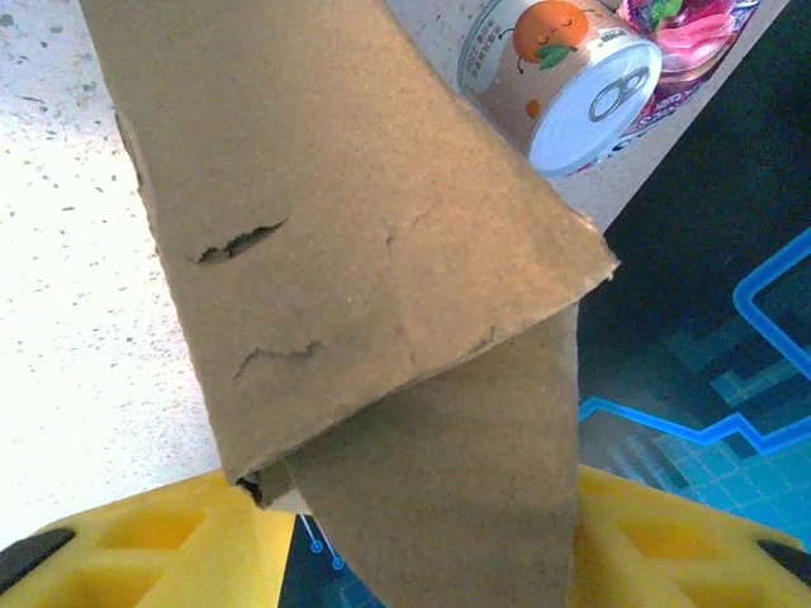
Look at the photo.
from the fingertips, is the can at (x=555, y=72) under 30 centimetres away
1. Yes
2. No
1
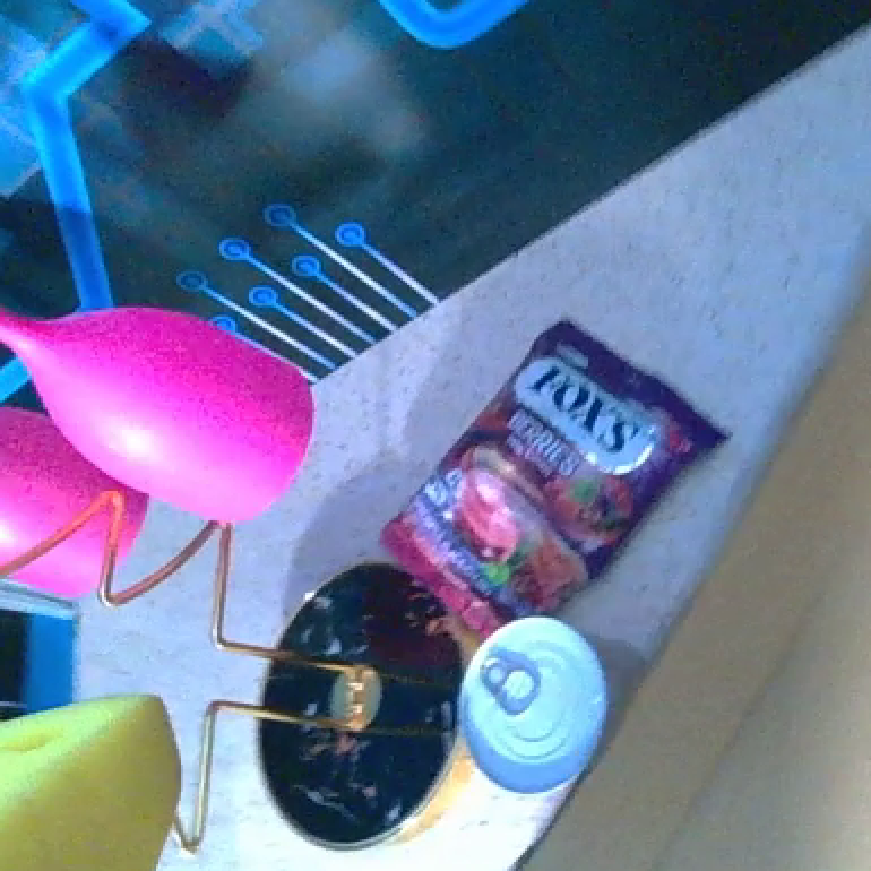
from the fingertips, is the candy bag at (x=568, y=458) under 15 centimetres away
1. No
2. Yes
1
